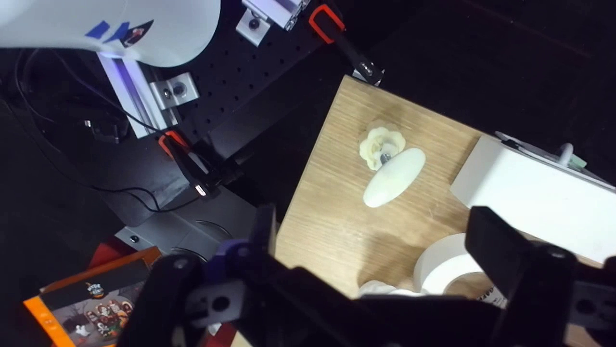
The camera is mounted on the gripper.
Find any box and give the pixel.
x=544, y=197

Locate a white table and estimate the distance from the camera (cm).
I can't spot any white table.

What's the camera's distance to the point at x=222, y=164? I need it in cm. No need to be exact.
52 cm

